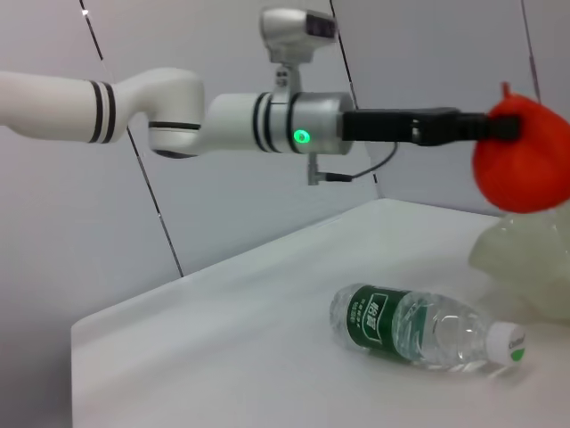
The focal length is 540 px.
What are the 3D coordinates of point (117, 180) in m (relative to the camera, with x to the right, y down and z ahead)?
(-0.287, -0.057, 0.893)

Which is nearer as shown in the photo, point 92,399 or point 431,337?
point 431,337

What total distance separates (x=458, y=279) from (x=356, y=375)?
0.201 m

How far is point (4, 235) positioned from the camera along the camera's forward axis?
0.839m

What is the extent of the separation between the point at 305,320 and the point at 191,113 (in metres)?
0.269

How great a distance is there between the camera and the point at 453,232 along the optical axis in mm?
777

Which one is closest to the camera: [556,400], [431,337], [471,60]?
[556,400]

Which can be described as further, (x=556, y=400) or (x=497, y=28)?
(x=497, y=28)

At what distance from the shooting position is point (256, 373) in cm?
54.9

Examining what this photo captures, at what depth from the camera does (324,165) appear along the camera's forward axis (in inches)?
40.74

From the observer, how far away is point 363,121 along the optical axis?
1.551 feet

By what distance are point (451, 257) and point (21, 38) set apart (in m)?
0.697

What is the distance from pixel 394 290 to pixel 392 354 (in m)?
0.059

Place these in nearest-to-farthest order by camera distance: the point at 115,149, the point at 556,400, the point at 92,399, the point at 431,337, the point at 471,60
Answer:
the point at 556,400
the point at 431,337
the point at 92,399
the point at 471,60
the point at 115,149

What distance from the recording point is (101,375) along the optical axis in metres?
0.652

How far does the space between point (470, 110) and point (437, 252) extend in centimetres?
20.9

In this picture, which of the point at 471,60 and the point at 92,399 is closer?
the point at 92,399

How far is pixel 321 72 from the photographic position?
100.5 cm

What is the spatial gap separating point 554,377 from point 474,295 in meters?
0.169

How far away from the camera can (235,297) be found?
77.1 centimetres

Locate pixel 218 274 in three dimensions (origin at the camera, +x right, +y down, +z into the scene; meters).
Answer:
(-0.121, 0.098, 0.899)

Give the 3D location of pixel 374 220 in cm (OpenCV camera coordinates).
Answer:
(14.6, 1.0, 94.1)

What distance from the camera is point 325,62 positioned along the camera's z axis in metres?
1.006
